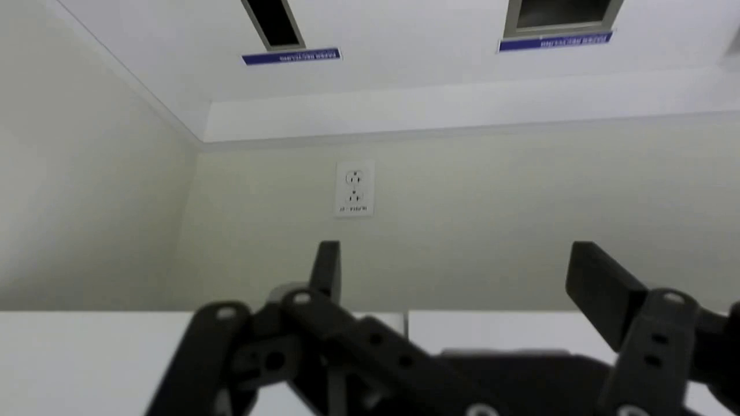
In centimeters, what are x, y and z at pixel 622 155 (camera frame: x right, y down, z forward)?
(44.6, -9.8, 76.0)

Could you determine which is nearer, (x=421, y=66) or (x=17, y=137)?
(x=17, y=137)

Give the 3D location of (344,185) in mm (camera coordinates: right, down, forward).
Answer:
(-54, -48, 805)

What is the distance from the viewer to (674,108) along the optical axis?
2.518 feet

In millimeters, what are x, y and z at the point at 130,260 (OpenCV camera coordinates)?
(-390, 81, 681)

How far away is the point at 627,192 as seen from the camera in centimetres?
73.1

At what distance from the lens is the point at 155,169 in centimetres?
74.4

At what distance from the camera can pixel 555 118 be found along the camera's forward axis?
78.5 centimetres

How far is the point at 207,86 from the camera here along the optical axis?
0.860m

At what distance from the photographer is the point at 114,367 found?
1.257 feet

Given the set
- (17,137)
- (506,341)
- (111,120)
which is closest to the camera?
(506,341)

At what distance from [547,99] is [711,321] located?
768 millimetres

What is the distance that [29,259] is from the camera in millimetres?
514

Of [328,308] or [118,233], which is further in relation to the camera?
[118,233]

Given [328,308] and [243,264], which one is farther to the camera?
[243,264]

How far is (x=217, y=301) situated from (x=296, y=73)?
0.449 m

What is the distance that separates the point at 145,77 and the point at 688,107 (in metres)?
0.952

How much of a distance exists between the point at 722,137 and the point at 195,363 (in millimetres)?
943

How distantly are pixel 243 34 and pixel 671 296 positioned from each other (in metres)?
0.755

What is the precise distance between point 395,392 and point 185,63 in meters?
0.858

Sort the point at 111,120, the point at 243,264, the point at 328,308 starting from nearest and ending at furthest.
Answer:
the point at 328,308
the point at 111,120
the point at 243,264

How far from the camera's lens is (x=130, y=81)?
2.273 ft

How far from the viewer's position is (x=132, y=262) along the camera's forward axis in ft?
2.243
